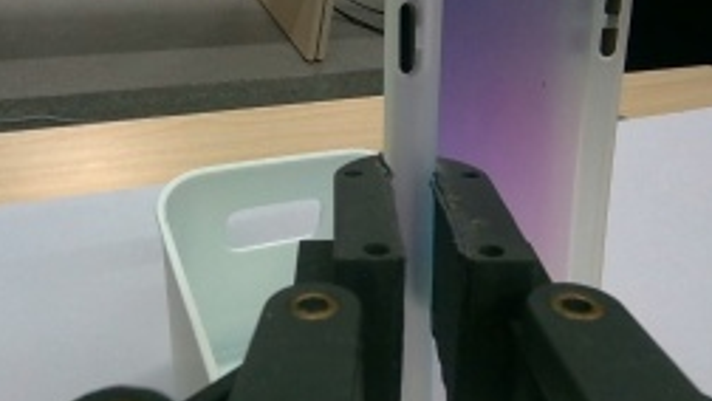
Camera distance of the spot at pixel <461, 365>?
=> It's 0.081 m away.
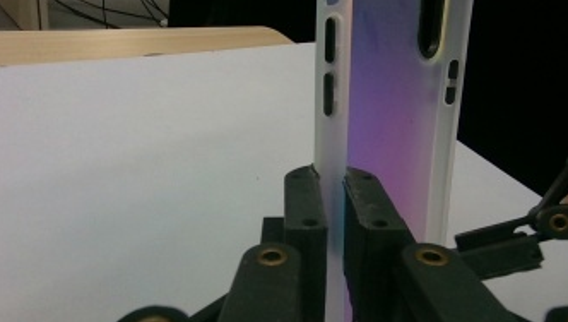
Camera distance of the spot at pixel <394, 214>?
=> It's 0.081 m away.
